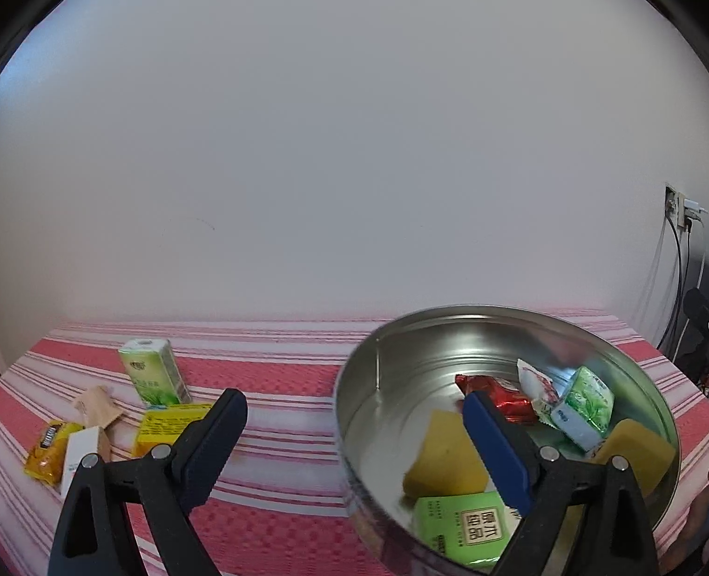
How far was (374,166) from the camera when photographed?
0.349 m

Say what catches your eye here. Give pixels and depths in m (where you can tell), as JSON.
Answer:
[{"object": "yellow packet", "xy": [169, 424], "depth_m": 0.179}, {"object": "green tissue pack", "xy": [462, 526], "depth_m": 0.105}, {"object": "green carton", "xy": [152, 371], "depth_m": 0.194}, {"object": "red sachet", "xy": [499, 396]}, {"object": "round metal tin", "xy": [443, 321], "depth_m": 0.275}]

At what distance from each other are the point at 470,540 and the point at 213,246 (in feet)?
1.411

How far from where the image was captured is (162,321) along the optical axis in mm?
421

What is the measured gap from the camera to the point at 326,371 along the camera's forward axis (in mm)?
298

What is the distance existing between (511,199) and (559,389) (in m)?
0.274

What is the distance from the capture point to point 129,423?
0.196 metres

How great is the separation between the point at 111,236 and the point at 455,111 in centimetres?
56.9

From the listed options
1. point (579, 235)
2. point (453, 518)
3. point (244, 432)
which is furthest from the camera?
point (579, 235)

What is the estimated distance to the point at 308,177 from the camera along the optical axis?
35.1cm

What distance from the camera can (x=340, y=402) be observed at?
0.583 feet

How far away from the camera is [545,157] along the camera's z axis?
0.339m

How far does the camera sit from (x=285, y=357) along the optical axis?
0.324m

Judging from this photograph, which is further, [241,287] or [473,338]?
[241,287]

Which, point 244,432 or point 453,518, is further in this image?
point 244,432

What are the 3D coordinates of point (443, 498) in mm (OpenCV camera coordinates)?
(51, 119, 126)

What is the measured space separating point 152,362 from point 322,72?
14.83 inches

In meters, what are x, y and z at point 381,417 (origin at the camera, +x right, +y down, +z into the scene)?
(0.023, 0.107, 0.221)
